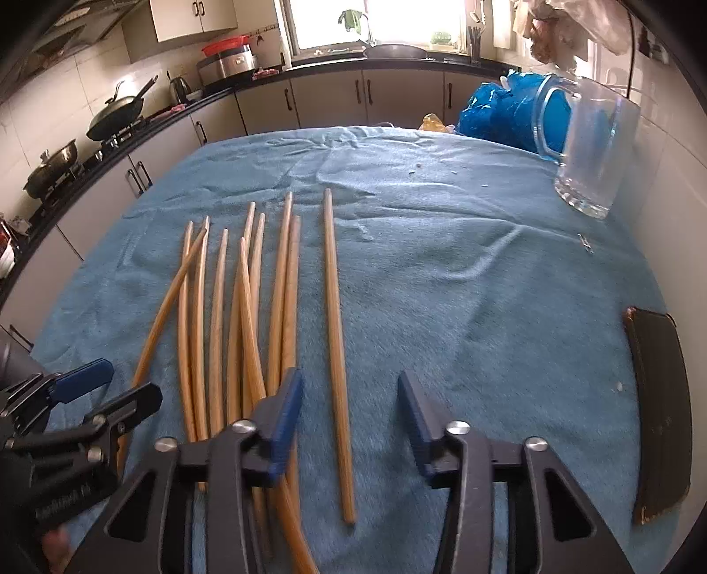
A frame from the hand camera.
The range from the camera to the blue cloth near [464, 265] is 16.8 centimeters.
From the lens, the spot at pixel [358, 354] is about 14.0 centimeters away.
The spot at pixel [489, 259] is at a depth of 16.9 centimeters.
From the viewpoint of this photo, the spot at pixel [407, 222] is 19.8 centimeters away.
